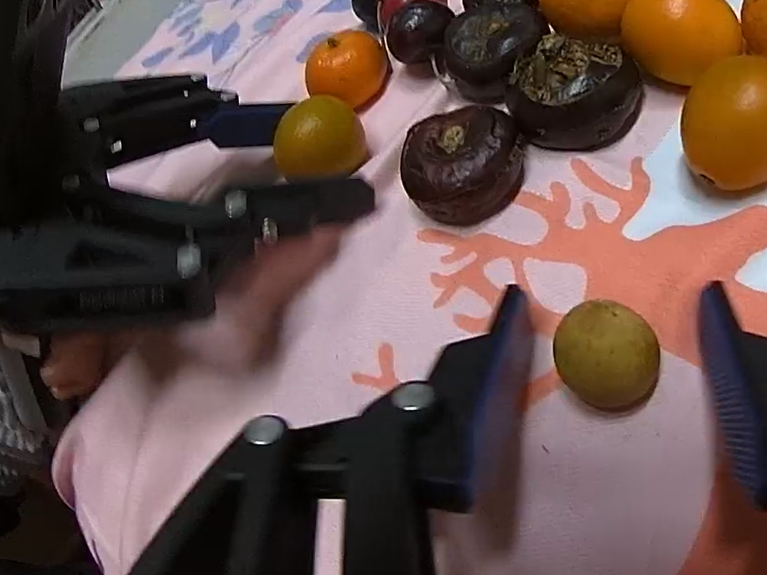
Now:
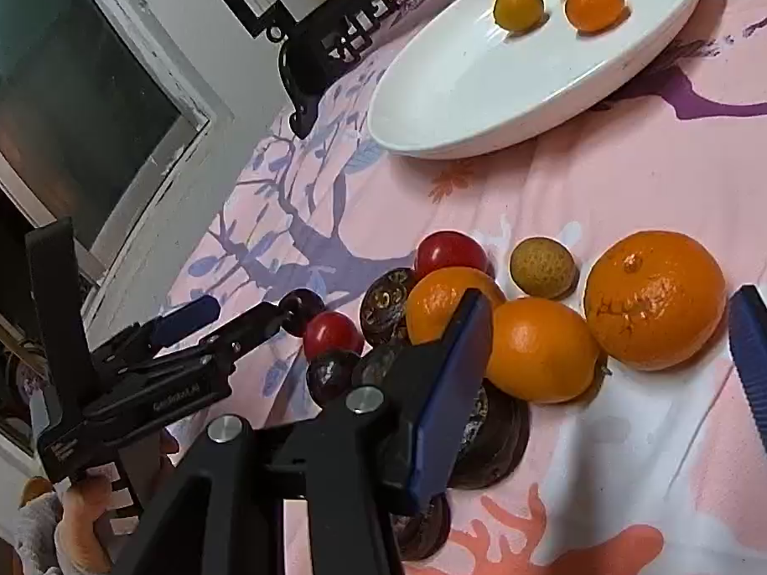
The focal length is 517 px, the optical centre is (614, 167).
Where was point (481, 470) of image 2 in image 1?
[586, 127]
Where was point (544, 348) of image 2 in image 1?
[703, 18]
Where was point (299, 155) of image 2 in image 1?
out of view
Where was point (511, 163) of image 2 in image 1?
out of view
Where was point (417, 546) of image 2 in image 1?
[483, 196]
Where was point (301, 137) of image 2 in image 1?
out of view
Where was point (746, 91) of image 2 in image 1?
out of view
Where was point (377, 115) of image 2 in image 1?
out of view
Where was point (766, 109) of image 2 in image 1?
out of view
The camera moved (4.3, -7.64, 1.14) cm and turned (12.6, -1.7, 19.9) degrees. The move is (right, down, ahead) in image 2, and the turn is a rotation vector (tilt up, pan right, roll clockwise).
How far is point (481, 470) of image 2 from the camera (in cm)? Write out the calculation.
Match in image 1: (586, 127)
Lens distortion: too large to triangulate
Depth by eye ≈ 14.3 cm
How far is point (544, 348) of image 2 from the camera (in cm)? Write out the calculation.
Match in image 1: (703, 18)
Lens distortion: too large to triangulate
Depth by eye ≈ 15.3 cm
